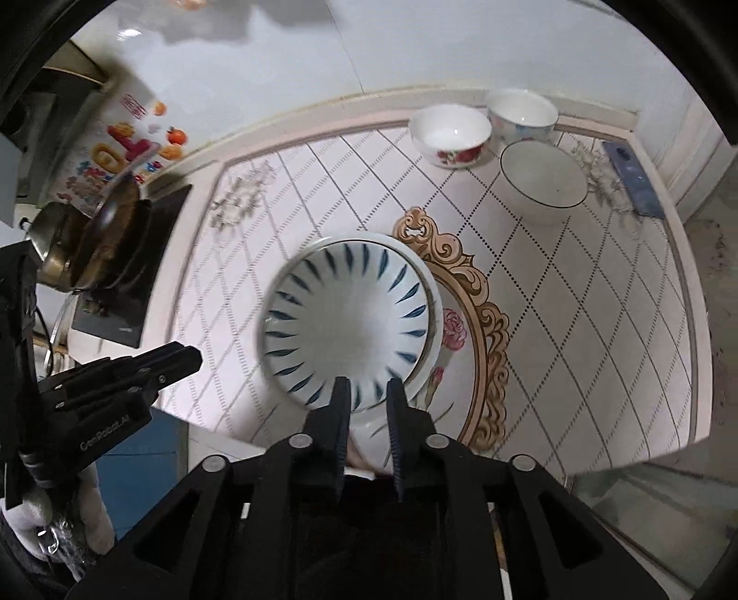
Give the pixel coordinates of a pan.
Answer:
[110, 235]

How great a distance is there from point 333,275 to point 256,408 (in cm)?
19.4

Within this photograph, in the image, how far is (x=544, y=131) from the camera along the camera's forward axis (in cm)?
27.6

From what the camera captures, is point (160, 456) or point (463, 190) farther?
point (160, 456)

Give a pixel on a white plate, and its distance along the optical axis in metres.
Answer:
[432,295], 0.262 metres

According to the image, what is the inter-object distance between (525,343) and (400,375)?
140mm

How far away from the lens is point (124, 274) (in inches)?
18.03

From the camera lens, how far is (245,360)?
35.5cm

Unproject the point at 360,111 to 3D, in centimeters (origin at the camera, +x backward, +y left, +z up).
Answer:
(-43.0, 1.4, 37.4)

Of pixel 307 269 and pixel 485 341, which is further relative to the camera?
pixel 307 269

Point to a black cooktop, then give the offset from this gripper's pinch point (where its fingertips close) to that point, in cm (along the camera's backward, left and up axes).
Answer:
(138, 281), offset (-36.8, 53.0, 11.1)

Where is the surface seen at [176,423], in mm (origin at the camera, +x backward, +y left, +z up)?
(-1162, 996, -567)

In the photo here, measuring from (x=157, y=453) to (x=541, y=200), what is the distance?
1.643 metres

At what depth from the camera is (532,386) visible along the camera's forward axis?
255 millimetres

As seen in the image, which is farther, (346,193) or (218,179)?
(218,179)

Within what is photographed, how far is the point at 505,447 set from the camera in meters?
0.244

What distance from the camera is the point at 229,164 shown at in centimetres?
52.3

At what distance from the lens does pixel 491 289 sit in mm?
296

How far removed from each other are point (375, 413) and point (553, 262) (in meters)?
0.262

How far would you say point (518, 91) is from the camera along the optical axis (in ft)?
0.978
